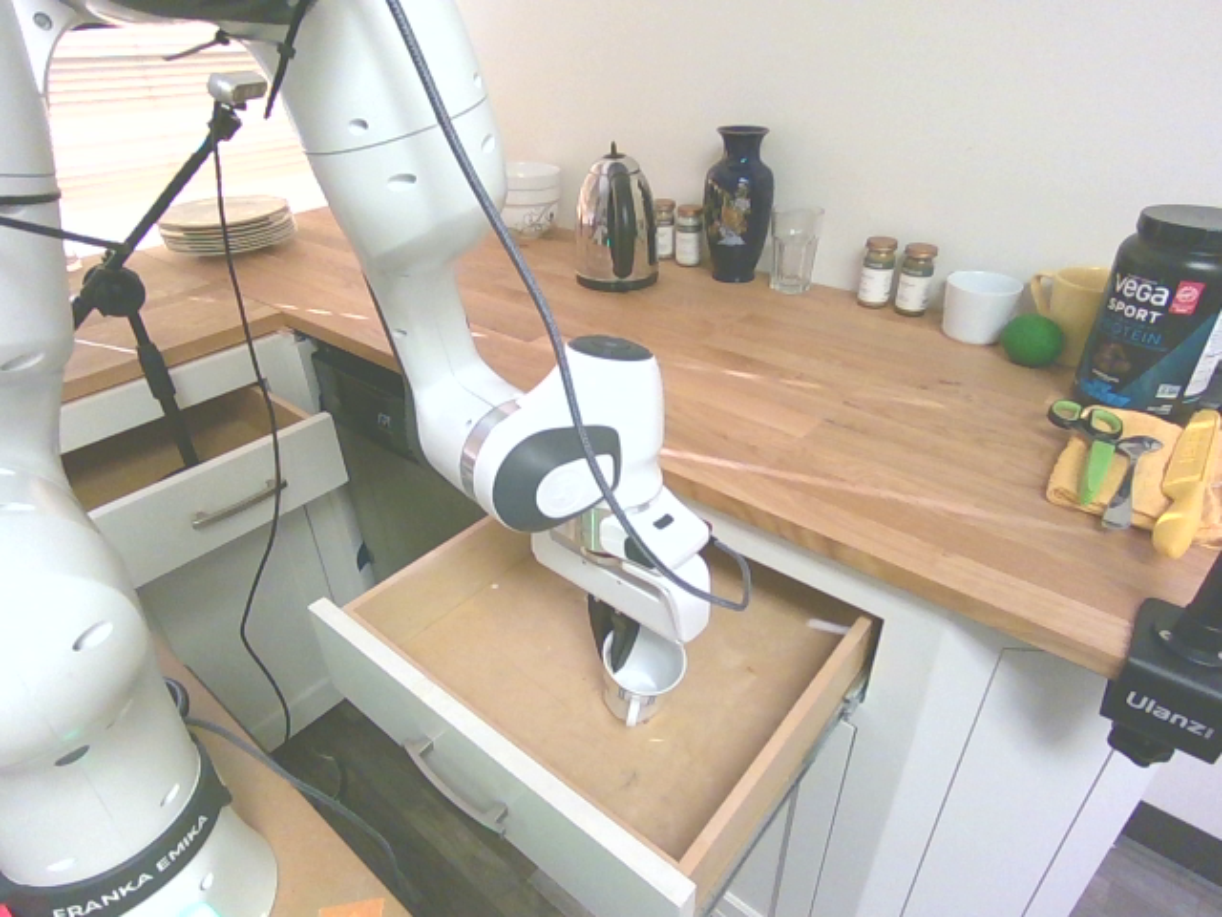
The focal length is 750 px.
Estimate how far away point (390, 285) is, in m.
0.504
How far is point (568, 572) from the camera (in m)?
0.730
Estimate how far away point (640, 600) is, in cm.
66.7
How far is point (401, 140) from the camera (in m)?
0.391
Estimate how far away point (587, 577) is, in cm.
71.1
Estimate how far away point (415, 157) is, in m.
0.394
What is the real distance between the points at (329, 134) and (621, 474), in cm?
31.1
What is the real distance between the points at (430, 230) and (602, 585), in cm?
38.3
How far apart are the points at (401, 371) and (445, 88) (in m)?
0.256
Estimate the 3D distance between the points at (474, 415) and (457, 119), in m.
0.229
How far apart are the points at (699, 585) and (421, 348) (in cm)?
29.9
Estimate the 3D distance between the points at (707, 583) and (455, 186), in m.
0.385
